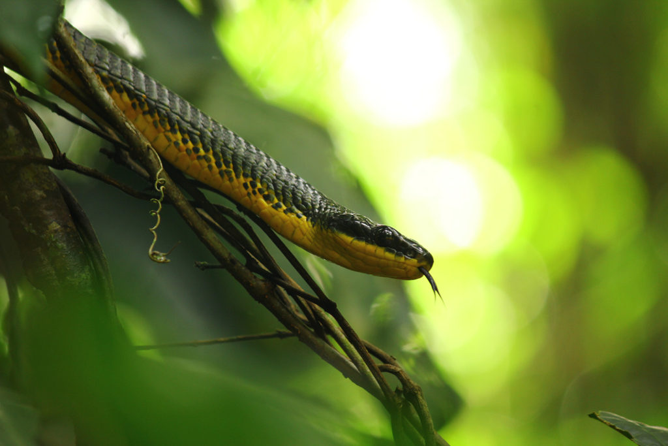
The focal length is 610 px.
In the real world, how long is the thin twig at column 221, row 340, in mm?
75 mm
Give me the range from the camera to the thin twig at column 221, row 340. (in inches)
11.2 in
